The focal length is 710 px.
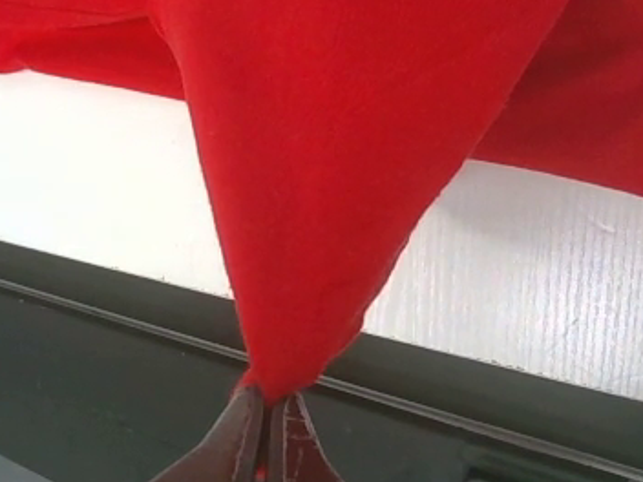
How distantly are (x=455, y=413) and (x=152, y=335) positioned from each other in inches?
7.29

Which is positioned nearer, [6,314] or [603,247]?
[603,247]

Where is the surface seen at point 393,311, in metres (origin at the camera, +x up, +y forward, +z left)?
(-0.035, 0.364, -0.036)

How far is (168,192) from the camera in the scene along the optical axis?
1.364 feet

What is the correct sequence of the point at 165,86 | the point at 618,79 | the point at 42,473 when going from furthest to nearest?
the point at 42,473, the point at 165,86, the point at 618,79

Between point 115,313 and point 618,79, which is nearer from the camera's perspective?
point 618,79

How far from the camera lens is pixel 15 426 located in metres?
0.528

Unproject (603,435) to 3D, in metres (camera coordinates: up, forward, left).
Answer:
(-0.090, 0.340, -0.130)

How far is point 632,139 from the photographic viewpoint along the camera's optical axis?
287mm

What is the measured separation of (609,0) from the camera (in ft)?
0.912

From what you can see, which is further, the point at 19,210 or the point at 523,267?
the point at 19,210

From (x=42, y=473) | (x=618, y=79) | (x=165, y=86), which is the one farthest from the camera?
(x=42, y=473)

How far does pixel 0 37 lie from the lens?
1.444 ft

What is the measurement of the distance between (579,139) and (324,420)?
7.49 inches

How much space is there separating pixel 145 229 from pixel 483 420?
224mm

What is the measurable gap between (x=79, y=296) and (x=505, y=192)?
0.972 feet

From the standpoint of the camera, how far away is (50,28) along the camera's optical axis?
1.366 feet

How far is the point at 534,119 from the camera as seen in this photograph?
0.989 feet

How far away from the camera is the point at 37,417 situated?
50.8 centimetres

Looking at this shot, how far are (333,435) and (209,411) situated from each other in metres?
0.082

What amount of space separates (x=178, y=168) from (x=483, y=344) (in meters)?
0.193

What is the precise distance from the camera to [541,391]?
0.346 meters

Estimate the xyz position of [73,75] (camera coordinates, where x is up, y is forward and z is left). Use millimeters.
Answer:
(99, 416, 149)
